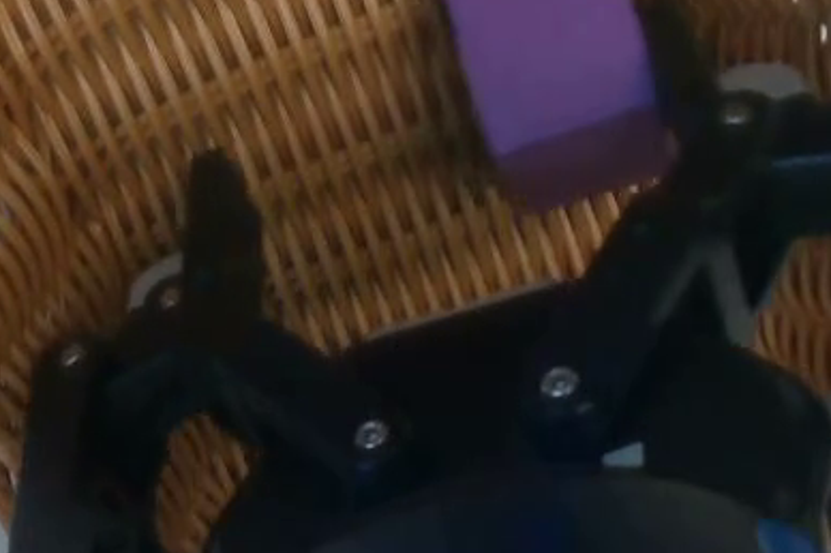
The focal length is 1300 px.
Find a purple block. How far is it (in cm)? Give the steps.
Location: (551, 50)
Edges: (468, 83), (642, 27)
Apparent size = √((642 - 468)² + (83 - 27)²) = 183 px
Real size ≈ 3.1 cm
Depth = focal length · real size / apparent size = 1300 · 3.1 / 183 = 22.0 cm
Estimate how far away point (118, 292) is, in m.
0.291
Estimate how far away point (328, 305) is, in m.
0.299
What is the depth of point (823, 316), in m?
0.253
